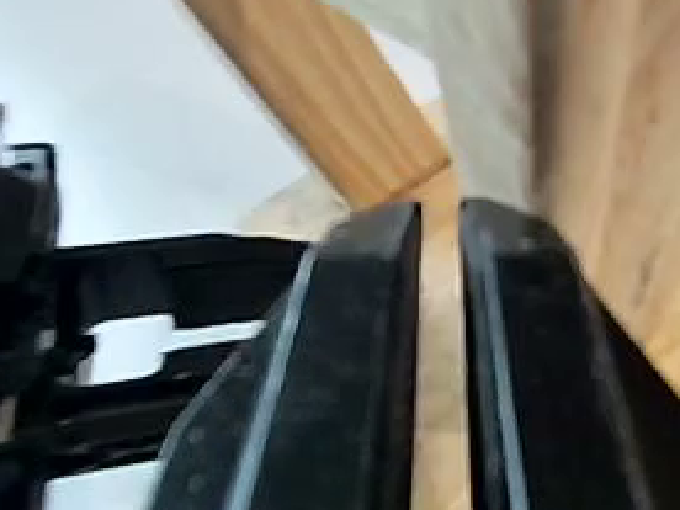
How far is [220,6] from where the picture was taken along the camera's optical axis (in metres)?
0.18

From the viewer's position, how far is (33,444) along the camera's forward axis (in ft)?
0.58

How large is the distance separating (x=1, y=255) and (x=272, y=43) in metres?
0.08

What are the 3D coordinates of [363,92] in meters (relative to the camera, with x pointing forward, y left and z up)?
(0.213, -0.007, 0.047)

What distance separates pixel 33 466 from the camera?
0.18 m

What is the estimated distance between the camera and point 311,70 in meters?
0.20

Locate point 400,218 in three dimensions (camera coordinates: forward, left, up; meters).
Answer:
(0.087, -0.007, 0.004)

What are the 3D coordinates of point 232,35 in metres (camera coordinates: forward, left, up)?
(0.186, 0.026, 0.055)

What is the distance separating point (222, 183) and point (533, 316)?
220 mm

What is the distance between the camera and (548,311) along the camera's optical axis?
0.07 meters

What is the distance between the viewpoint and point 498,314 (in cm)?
6.8

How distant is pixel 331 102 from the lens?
0.21 metres

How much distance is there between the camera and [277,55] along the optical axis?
0.19 meters

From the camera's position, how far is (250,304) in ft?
0.69
